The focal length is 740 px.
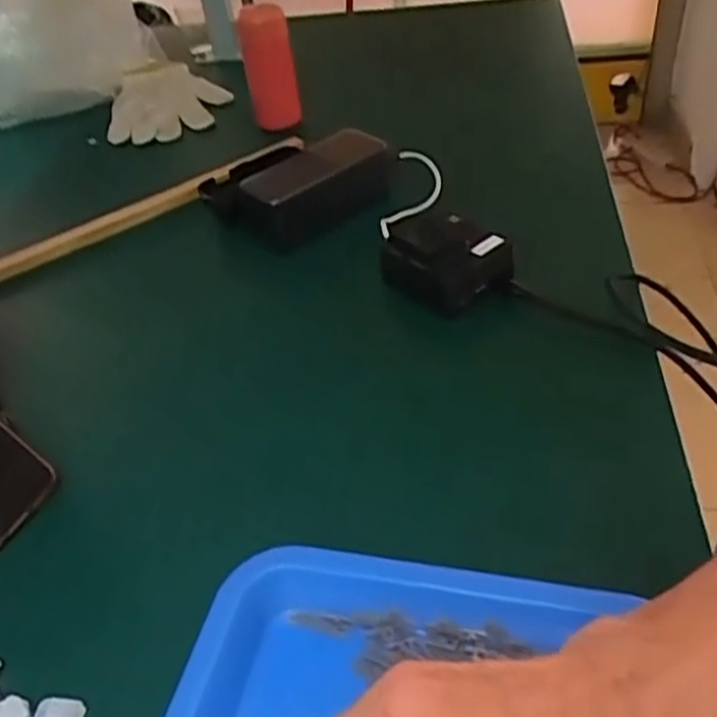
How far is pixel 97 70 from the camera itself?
0.918m

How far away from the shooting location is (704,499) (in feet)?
3.857

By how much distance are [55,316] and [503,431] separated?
16.41 inches

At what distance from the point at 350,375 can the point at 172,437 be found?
200mm

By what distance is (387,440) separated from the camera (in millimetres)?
649

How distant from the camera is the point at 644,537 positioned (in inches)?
25.11

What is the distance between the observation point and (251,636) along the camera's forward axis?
1.191ft

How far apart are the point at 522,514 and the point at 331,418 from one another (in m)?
0.190

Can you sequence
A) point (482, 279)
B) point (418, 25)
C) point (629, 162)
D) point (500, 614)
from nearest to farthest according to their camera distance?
1. point (500, 614)
2. point (482, 279)
3. point (418, 25)
4. point (629, 162)

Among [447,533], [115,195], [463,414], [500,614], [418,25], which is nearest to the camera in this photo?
[500,614]

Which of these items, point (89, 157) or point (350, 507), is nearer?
point (350, 507)

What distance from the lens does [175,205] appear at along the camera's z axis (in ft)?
2.187

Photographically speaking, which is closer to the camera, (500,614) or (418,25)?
(500,614)

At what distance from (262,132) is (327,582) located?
555 millimetres

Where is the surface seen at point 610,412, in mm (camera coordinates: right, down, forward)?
(193, 42, 563)

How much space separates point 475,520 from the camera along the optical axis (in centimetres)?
67.1

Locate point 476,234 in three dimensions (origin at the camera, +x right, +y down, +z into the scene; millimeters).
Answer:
(88, -92, 549)

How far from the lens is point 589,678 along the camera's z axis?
0.220 metres

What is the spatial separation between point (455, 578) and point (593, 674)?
0.430 feet

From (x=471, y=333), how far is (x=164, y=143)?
44.4 centimetres

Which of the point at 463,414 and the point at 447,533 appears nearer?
the point at 463,414

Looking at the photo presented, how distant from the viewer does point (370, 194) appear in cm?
65.0

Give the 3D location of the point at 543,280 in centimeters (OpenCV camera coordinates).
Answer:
(33.7, -14.2, 134.5)
